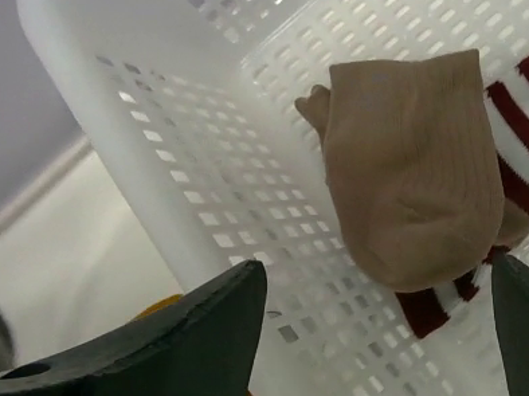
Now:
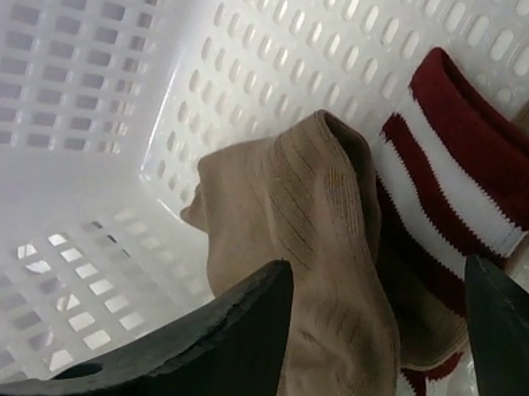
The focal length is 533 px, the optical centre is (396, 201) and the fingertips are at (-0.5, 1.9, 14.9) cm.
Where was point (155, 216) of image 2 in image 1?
[245, 102]
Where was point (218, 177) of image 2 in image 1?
[354, 78]
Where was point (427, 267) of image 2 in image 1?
[510, 179]
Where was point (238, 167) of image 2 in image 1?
[379, 73]
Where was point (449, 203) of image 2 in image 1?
out of view
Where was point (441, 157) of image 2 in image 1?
out of view
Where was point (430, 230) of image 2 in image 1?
[521, 152]
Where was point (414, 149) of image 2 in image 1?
[513, 106]
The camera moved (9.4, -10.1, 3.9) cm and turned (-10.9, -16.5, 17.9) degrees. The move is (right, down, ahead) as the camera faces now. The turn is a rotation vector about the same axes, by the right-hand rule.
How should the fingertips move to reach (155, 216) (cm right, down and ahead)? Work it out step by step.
Match in image 1: (245, 102)
Lens distortion: small
Without the rotation = (245, 102) rotated by (10.9, 16.5, -17.9) degrees = (358, 29)
Disparity in x = 358 - 155 = 203 px
Pixels from centre = 358 - 396 = -38 px
Depth = (focal length * move right - pixels from centre * move ahead) / disparity = (533 * 9.4 - (-38) * 3.9) / 203 = (5010.2 - (-148.2)) / 203 = 5158.4 / 203 = 25.4 cm
Right of the camera = (x - centre x) * depth / focal length = (155 - 396) * 25.4 / 533 = -11.5 cm
Down from the camera = (y - centre y) * depth / focal length = (216 - 201) * 25.4 / 533 = 0.7 cm
Offset = (right, down, depth) - fingertips = (-11.5, 0.7, 25.4) - (-0.5, 1.9, 14.9) = (-11.0, -1.2, 10.5) cm
Between the fingers? no
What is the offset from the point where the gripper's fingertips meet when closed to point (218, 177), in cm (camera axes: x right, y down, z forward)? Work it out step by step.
Match in image 1: (354, 78)
Lens distortion: small
Without the rotation = (354, 78) rotated by (10.9, 16.5, -17.9) degrees = (454, -40)
Disparity in x = 454 - 218 = 236 px
Pixels from centre = 454 - 396 = 58 px
Depth = (focal length * move right - pixels from centre * move ahead) / disparity = (533 * 9.4 - 58 * 3.9) / 236 = (5010.2 - 226.2) / 236 = 4784 / 236 = 20.3 cm
Right of the camera = (x - centre x) * depth / focal length = (218 - 396) * 20.3 / 533 = -6.8 cm
Down from the camera = (y - centre y) * depth / focal length = (177 - 201) * 20.3 / 533 = -0.9 cm
Offset = (right, down, depth) - fingertips = (-6.8, -0.9, 20.3) - (-0.5, 1.9, 14.9) = (-6.3, -2.8, 5.4) cm
Between the fingers? no
